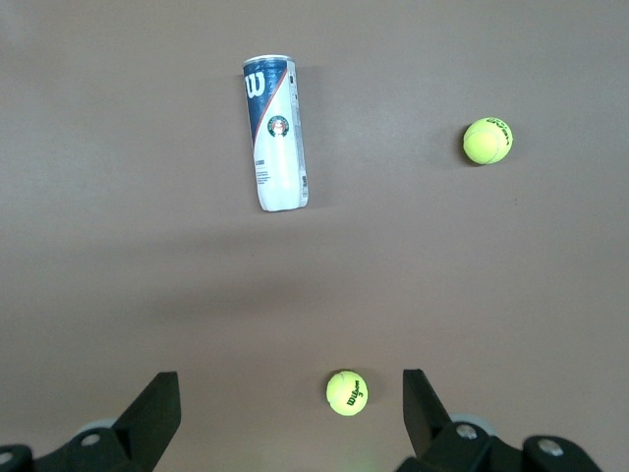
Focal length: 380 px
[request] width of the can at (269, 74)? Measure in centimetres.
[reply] About 7 centimetres.
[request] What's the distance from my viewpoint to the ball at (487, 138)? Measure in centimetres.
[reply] Looks like 54 centimetres.
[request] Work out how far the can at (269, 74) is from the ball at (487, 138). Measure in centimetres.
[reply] ~32 centimetres
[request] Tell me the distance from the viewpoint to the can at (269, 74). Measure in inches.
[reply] Roughly 20 inches from the viewpoint.
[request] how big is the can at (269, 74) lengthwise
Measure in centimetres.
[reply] 21 centimetres.
